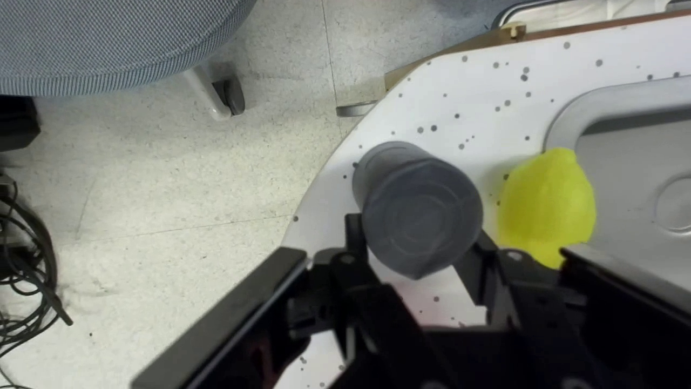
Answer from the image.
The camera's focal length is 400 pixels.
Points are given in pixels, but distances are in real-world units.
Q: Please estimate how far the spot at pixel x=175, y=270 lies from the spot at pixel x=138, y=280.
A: 8.4 cm.
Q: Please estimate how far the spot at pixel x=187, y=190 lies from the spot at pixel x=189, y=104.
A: 16.5 cm.
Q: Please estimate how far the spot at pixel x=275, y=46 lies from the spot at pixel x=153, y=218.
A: 41.2 cm.
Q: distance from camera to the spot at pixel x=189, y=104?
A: 72.8 cm.
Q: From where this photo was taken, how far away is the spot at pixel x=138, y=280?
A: 82.4 cm.
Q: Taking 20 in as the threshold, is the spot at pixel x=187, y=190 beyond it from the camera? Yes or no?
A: Yes.
